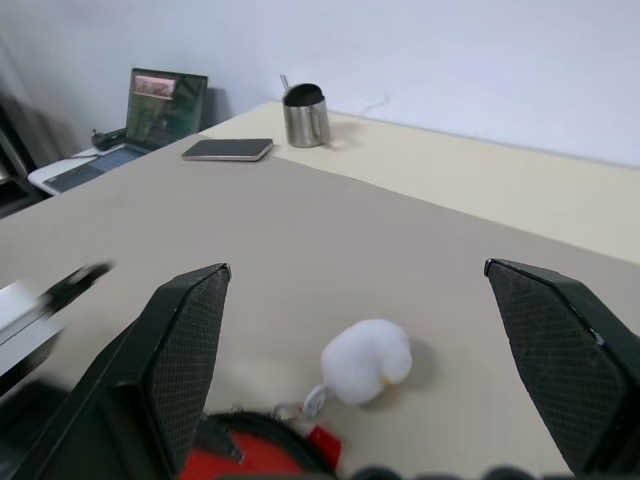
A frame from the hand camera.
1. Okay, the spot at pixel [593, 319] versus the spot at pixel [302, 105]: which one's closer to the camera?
the spot at pixel [593, 319]
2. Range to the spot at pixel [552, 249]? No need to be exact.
roughly 38 cm
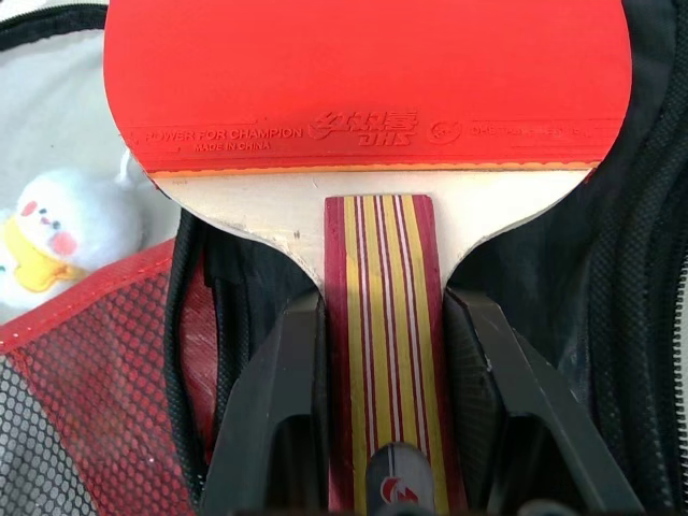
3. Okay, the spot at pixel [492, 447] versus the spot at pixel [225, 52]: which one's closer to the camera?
the spot at pixel [492, 447]
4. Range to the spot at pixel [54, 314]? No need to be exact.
roughly 15 cm
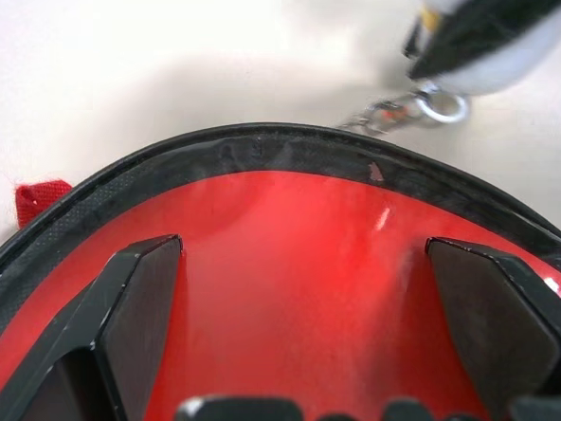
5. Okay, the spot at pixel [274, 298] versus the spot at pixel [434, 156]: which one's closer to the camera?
the spot at pixel [274, 298]
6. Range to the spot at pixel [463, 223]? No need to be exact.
roughly 11 cm
